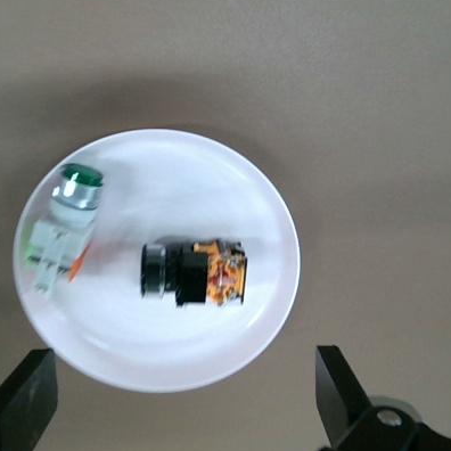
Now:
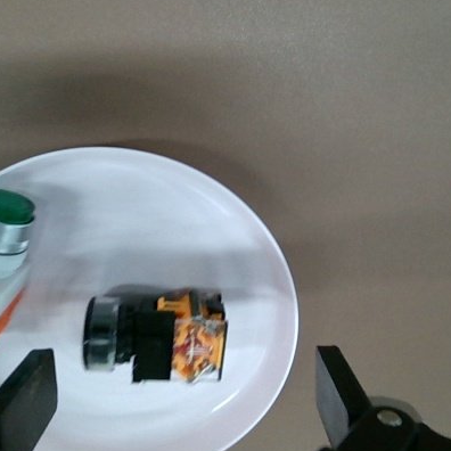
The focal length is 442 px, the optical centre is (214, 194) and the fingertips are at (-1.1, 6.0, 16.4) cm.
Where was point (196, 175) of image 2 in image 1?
[221, 149]
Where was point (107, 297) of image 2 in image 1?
[156, 244]
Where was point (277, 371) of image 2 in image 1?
[285, 300]
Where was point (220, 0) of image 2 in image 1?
[235, 20]
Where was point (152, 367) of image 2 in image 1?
[191, 294]
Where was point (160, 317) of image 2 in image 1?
[197, 256]
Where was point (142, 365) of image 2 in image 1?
[184, 293]
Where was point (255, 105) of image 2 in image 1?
[263, 96]
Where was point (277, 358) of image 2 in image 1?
[284, 290]
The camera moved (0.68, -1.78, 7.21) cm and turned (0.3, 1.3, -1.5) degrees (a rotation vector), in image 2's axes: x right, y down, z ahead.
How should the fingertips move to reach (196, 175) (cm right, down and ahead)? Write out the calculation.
Same point in image 1: (221, 149)
Lens distortion: small
Corrected for the turn = (221, 149) rotated by (-0.3, -1.3, 1.5) degrees = (212, 151)
Shift in y = 151 - 175 = -24 px
Pixels from centre = 151 - 194 = -43 px
Depth = (focal length * move down - pixels from centre * move ahead) / shift = (442 * (-1.78) - (-43) * 7.21) / (-24) = (-786.76 - (-310.03)) / (-24) = -476.73 / (-24) = 19.9 cm
Right of the camera = (x - centre x) * depth / focal length = (196 - 214) * 19.9 / 442 = -0.8 cm
Down from the camera = (y - centre y) * depth / focal length = (175 - 194) * 19.9 / 442 = -0.9 cm
Offset = (right, down, depth) - fingertips = (-0.8, -0.9, 19.9) - (-1.1, 6.0, 16.4) = (0.3, -6.9, 3.5) cm
Would the fingertips close on that exact spot? no
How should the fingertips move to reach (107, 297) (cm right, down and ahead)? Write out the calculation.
Same point in image 1: (156, 244)
Lens distortion: small
Corrected for the turn = (156, 244) rotated by (-0.3, -1.3, 1.5) degrees = (144, 245)
Shift in y = 245 - 297 = -52 px
Pixels from centre = 245 - 194 = 51 px
Depth = (focal length * move down - pixels from centre * move ahead) / shift = (442 * (-1.78) - 51 * 7.21) / (-52) = (-786.76 - 367.71) / (-52) = -1154.47 / (-52) = 22.2 cm
Right of the camera = (x - centre x) * depth / focal length = (107 - 214) * 22.2 / 442 = -5.4 cm
Down from the camera = (y - centre y) * depth / focal length = (297 - 194) * 22.2 / 442 = 5.2 cm
Offset = (right, down, depth) - fingertips = (-5.4, 5.2, 22.2) - (-1.1, 6.0, 16.4) = (-4.3, -0.8, 5.8) cm
Would the fingertips close on that exact spot? no
